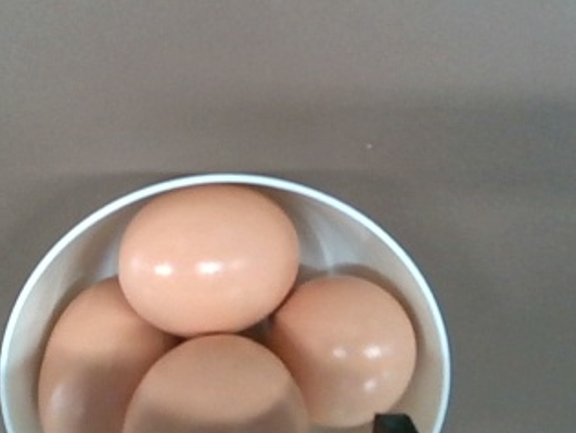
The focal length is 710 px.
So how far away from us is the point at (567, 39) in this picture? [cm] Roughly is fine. Depth: 22 cm.
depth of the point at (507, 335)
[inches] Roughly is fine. The depth is 10 in.
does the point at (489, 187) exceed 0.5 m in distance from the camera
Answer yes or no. No
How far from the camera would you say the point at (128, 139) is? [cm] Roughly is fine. Roughly 21 cm from the viewpoint.
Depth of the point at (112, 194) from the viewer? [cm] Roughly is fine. Its depth is about 22 cm.
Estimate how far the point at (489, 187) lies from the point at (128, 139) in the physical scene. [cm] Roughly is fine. That's roughly 11 cm.
